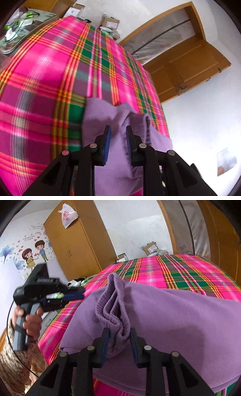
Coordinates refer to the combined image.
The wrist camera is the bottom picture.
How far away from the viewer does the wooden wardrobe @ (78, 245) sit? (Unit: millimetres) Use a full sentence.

The camera is separated from the wooden wardrobe @ (78, 245) by 938 millimetres.

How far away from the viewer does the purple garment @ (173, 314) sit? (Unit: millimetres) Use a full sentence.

The camera is separated from the purple garment @ (173, 314) by 141 millimetres.

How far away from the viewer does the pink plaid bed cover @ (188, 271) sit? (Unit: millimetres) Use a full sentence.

The camera is separated from the pink plaid bed cover @ (188, 271) by 270 millimetres.

